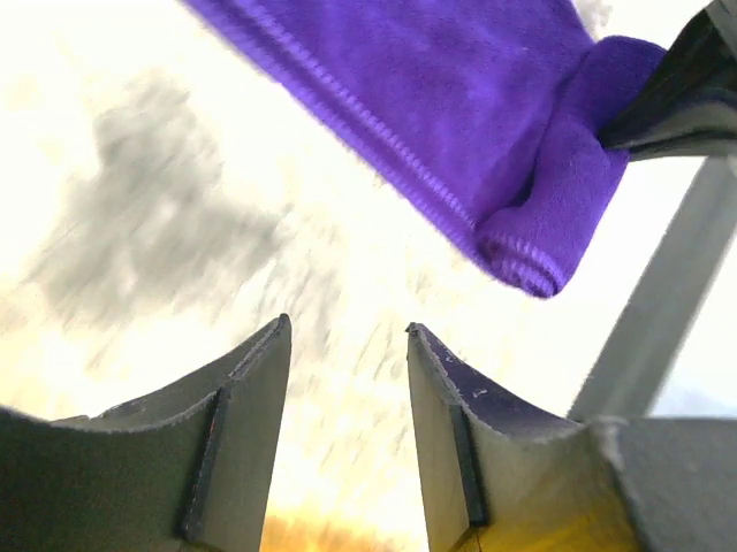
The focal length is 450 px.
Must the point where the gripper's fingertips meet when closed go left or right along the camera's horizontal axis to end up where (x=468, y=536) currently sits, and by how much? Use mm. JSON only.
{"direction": "right", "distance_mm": 22}

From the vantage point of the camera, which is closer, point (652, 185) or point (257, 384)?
point (257, 384)

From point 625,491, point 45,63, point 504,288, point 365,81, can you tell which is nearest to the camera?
point 625,491

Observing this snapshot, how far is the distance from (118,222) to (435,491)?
151 mm

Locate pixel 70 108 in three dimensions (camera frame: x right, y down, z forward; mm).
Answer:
(-104, -60, 157)

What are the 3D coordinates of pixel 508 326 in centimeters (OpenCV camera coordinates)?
(9.6, 3.2, 30.4)

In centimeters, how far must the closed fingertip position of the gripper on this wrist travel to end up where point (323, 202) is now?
8.6

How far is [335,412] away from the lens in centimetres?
24.5

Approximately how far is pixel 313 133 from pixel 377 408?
154 millimetres

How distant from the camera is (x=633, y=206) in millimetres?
351

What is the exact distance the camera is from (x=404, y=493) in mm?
287

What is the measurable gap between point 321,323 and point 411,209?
0.253 feet

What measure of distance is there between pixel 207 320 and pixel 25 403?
0.236 feet

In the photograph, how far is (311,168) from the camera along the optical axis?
0.21 meters

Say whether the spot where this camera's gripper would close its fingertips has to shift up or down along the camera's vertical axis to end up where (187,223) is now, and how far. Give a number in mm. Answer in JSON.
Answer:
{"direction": "up", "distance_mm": 40}

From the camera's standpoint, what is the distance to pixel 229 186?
0.19 m

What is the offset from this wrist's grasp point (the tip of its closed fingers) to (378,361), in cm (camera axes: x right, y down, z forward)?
(1.2, 2.9, 10.3)

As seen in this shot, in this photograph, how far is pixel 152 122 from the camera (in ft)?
0.56

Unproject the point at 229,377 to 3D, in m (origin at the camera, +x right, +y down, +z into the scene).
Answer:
(-0.029, 0.021, 0.094)

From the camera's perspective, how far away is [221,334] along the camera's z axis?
7.99 inches

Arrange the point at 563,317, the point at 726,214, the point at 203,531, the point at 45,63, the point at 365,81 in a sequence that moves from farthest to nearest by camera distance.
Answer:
the point at 726,214, the point at 563,317, the point at 365,81, the point at 45,63, the point at 203,531

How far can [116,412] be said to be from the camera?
75 millimetres

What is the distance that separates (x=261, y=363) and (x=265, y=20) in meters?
0.15

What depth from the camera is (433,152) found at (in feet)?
0.78

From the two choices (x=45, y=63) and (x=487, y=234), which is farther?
(x=487, y=234)

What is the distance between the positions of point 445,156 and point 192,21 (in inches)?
5.23
